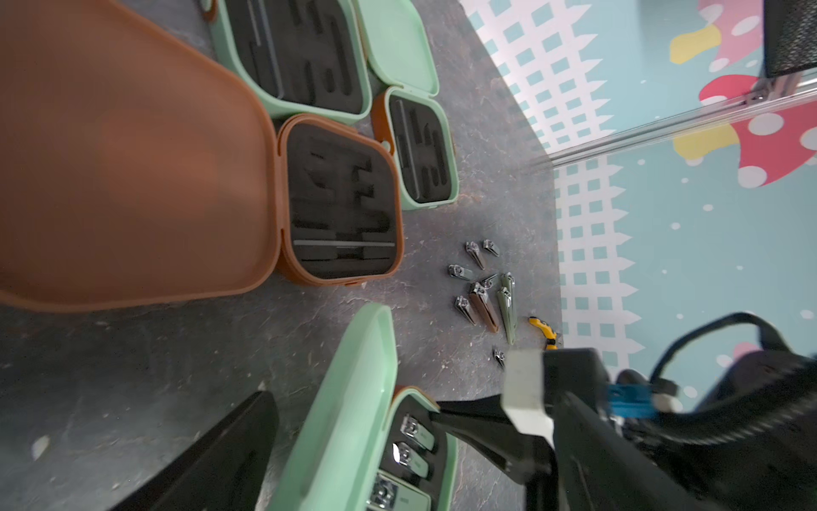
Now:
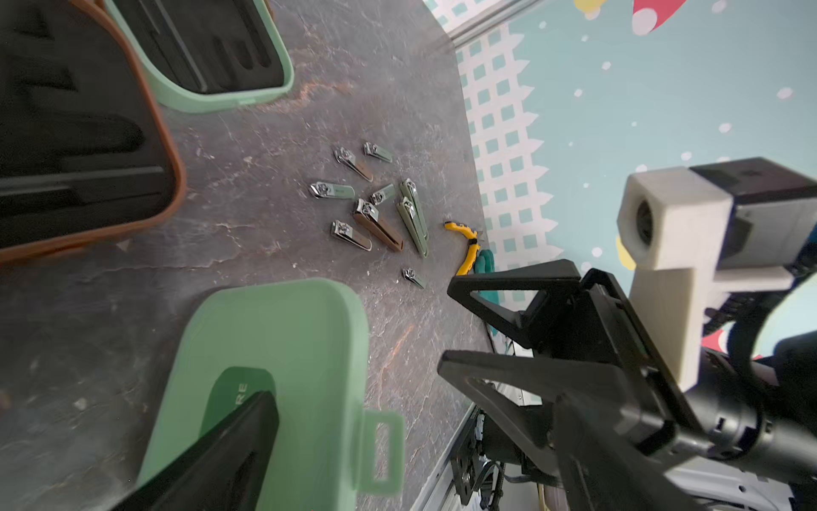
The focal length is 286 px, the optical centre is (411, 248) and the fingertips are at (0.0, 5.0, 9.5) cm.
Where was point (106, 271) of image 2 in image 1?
[354, 298]
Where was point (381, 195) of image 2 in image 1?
[491, 282]
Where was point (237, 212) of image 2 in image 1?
[411, 276]
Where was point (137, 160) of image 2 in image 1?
[386, 238]
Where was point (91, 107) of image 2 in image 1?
[376, 207]
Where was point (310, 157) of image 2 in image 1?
[452, 245]
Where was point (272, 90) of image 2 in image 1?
[446, 201]
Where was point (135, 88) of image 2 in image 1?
[394, 198]
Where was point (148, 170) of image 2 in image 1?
[388, 245]
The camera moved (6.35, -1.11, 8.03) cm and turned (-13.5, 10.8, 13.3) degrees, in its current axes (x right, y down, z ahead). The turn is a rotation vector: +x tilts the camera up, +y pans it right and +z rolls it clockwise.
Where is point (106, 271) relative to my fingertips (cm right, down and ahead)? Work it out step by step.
Match in image 1: (354, 298)
Lens distortion: small
Without the rotation = (354, 298) rotated by (13.5, -10.8, -13.3) degrees = (303, 250)
Shift in x = 303 - 106 = 197 px
Pixels from centre = 303 - 411 = -108 px
Depth = (focal length * move right - pixels from centre * move ahead) / shift = (286 * 6.35 - (-108) * 8.03) / 197 = (1816.1 - (-867.24)) / 197 = 2683.34 / 197 = 13.6 cm
Right of the camera = (x - centre x) * depth / focal length = (106 - 411) * 13.6 / 286 = -14.5 cm
Down from the camera = (y - centre y) * depth / focal length = (271 - 248) * 13.6 / 286 = 1.1 cm
From the fingertips = (right, down, depth) - fingertips = (-14.5, 1.1, 13.6) - (0.0, 5.0, 9.5) = (-14.5, -3.9, 4.1) cm
Would the fingertips close on that exact spot? no
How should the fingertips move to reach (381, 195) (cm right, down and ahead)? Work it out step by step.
Match in image 1: (491, 282)
Lens distortion: small
Without the rotation = (491, 282) rotated by (13.5, -10.8, -13.3) degrees = (433, 202)
Shift in x = 433 - 381 = 52 px
Pixels from centre = 433 - 411 = 22 px
Depth = (focal length * move right - pixels from centre * move ahead) / shift = (286 * 6.35 - 22 * 8.03) / 52 = (1816.1 - 176.66) / 52 = 1639.44 / 52 = 31.5 cm
Right of the camera: about -3.2 cm
Down from the camera: about -5.5 cm
From the fingertips = (right, down, depth) - fingertips = (-3.2, -5.5, 31.5) - (0.0, 5.0, 9.5) = (-3.2, -10.5, 22.0) cm
Would the fingertips close on that exact spot? no
